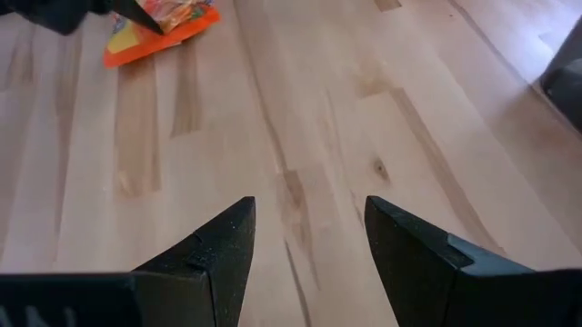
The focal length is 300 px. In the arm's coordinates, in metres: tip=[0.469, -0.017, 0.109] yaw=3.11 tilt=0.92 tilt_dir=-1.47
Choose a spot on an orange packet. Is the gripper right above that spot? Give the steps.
Orange packet: pixel (185, 17)
Where the gripper would land: (332, 270)
Gap right in the image ≈ -0.124 m
Gap up in the image ≈ 0.232 m
Image right, in the arm's axes = (cos(yaw), sin(yaw)) = (cos(3.11), sin(3.11)) = (-1.000, 0.032)
Image up, in the arm's axes = (-sin(yaw), cos(yaw)) = (-0.032, -1.000)
Move = gap right × image right + gap up × image up = -0.124 × (-1.000, 0.032) + 0.232 × (-0.032, -1.000) = (0.117, -0.236) m
Goal = tip + move = (0.469, -0.017) + (0.117, -0.236) = (0.586, -0.253) m
Length of the move = √(0.117² + (-0.236)²) = 0.263 m
Lined up (within 0.02 m)? 0.263 ≥ 0.02, so no
